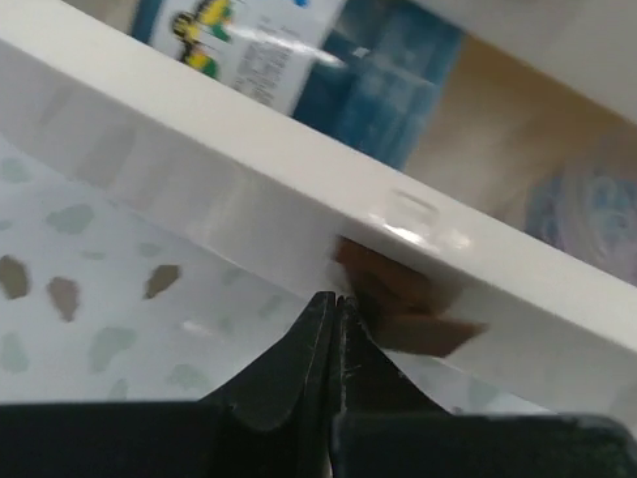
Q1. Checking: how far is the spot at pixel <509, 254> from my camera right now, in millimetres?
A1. 96mm

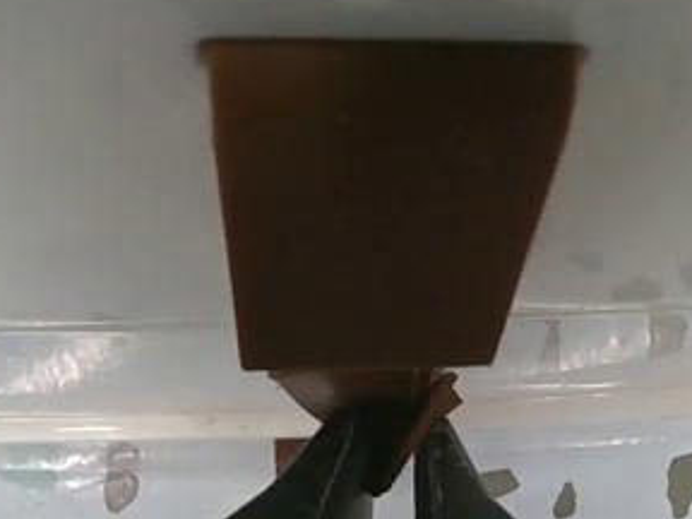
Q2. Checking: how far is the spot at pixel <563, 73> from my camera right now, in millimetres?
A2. 60mm

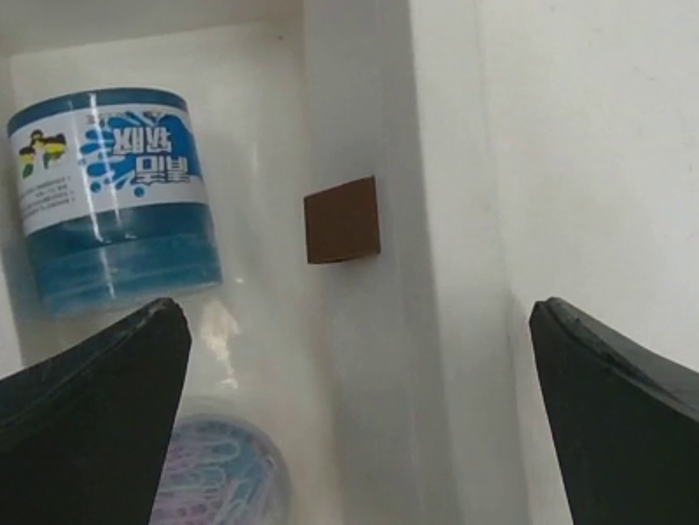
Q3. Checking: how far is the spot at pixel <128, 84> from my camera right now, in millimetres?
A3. 290mm

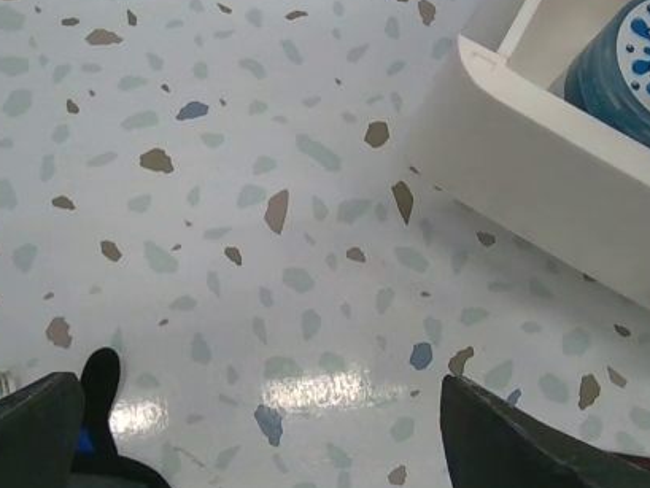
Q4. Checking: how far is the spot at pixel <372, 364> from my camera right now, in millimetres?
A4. 327mm

